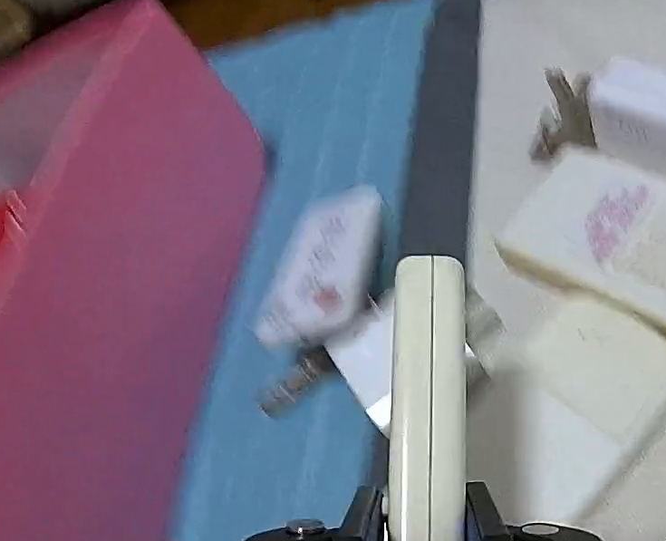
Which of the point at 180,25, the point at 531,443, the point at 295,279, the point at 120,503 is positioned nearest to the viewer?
the point at 531,443

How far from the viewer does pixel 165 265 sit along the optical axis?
25.6 cm

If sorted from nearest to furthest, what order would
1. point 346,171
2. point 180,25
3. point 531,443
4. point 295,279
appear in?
point 531,443 → point 295,279 → point 346,171 → point 180,25

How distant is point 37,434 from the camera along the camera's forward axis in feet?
0.63

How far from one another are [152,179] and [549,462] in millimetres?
176

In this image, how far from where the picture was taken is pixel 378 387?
0.20 meters

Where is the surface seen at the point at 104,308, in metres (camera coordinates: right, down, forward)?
(-0.080, 0.012, 0.226)

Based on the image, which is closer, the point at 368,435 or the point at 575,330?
the point at 575,330

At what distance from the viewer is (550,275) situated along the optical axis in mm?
222

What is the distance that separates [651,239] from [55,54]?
0.29m

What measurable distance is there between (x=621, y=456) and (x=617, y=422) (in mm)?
10

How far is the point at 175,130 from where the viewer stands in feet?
0.88

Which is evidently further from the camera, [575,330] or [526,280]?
[526,280]

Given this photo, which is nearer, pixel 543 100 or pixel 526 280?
pixel 526 280

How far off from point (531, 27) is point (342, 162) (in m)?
0.12

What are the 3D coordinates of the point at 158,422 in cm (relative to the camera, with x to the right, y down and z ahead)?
(-6.6, 5.5, 24.2)

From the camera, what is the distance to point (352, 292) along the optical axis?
0.23 metres

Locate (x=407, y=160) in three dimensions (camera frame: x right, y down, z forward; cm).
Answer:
(3.1, -4.8, 28.9)

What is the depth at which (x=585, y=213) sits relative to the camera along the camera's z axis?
221mm

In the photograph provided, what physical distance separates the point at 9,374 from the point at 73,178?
7.1cm

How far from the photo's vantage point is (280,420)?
24.9 cm

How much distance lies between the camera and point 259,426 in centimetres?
25.1

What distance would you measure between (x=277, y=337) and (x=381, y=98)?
5.78 inches
